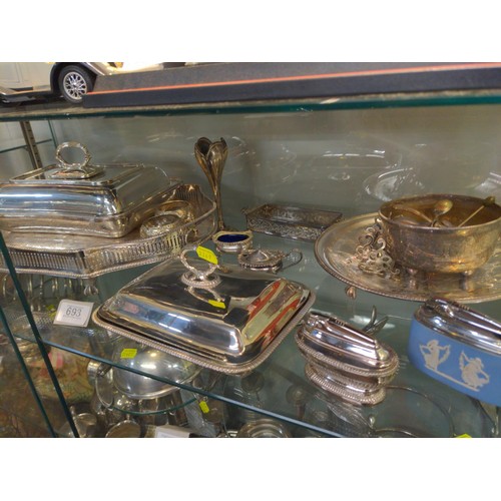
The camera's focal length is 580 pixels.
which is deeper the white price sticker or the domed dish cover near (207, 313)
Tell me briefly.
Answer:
Farther: the white price sticker
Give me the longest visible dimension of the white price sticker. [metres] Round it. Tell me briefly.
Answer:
About 0.05 meters, I think.
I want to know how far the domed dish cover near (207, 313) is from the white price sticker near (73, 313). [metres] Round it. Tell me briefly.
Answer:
Looks like 0.24 meters.
